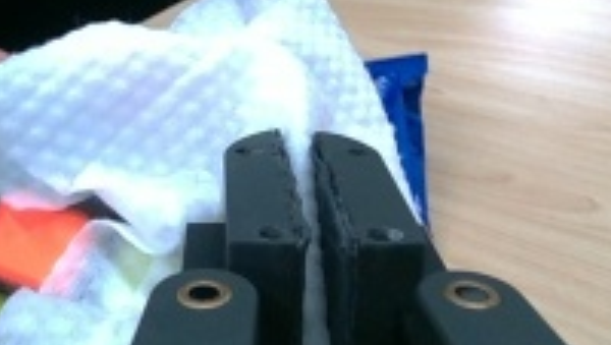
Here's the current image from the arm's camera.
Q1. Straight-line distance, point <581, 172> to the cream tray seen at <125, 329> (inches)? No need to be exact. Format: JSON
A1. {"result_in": null}

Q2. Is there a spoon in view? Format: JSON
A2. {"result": false}

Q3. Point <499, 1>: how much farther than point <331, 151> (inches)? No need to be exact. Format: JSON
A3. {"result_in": 16}

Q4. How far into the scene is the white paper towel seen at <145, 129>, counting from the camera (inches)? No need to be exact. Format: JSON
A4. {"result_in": 5}

